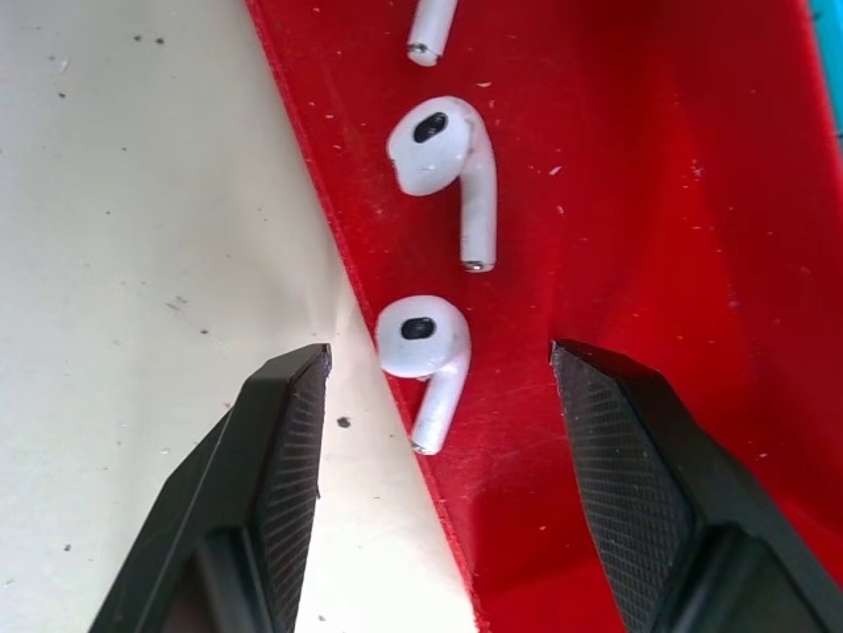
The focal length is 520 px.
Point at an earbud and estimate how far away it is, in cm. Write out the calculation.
Position in the image: (437, 145)
Edge pixels: (424, 103), (481, 270)
Size in pixels = sqrt((481 - 424)^2 + (270 - 103)^2) = 176 px
Actual size ≈ 3.3 cm
Depth = focal length * actual size / size in pixels = 520 * 3.3 / 176 = 9.8 cm
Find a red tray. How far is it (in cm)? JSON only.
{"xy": [680, 244], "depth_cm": 11.1}
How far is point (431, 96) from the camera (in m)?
0.104
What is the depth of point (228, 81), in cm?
10.6
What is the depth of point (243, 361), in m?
0.116
